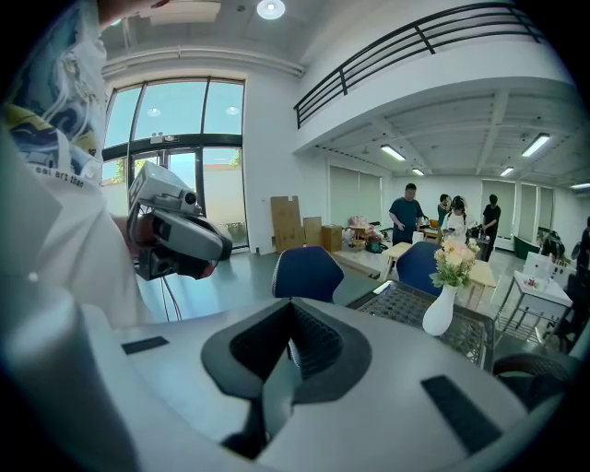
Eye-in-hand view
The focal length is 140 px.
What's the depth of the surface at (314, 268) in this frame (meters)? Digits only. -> 0.84
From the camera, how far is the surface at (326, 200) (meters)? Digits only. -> 4.05
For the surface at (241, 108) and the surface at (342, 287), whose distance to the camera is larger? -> surface at (241, 108)
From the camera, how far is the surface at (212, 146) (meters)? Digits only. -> 2.56
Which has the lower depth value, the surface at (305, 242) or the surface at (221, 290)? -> surface at (221, 290)
